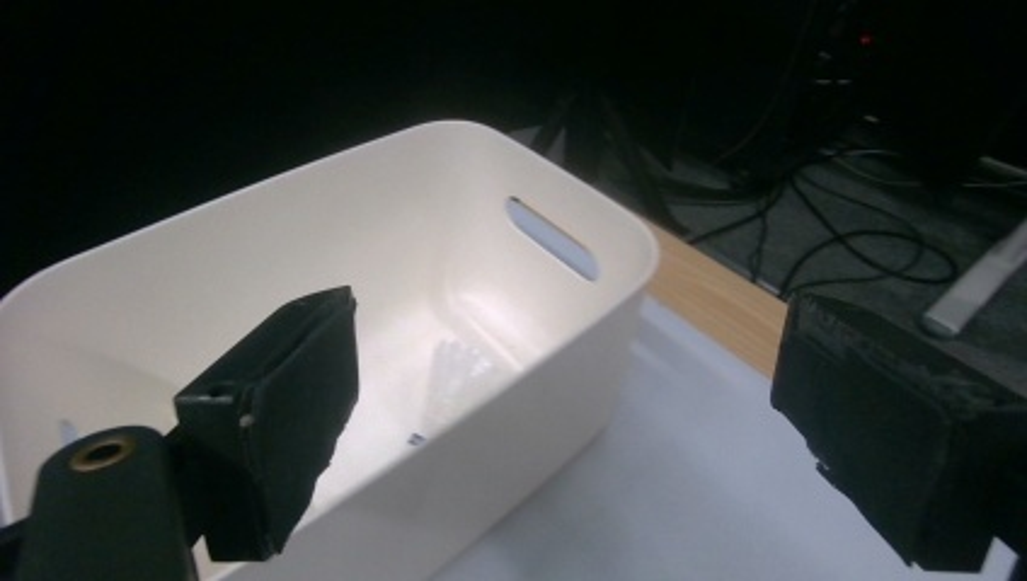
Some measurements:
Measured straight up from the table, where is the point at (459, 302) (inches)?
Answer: around 0.7 inches
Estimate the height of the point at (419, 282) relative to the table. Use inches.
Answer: around 1.5 inches
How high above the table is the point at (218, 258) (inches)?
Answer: around 4.9 inches
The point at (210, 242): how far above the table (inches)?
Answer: around 5.4 inches
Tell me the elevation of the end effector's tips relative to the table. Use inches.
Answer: around 8.8 inches
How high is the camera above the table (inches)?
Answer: around 12.0 inches
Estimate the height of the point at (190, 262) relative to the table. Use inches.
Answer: around 5.1 inches
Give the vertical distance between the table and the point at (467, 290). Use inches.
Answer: around 1.0 inches
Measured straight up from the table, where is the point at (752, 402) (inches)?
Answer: around 0.0 inches
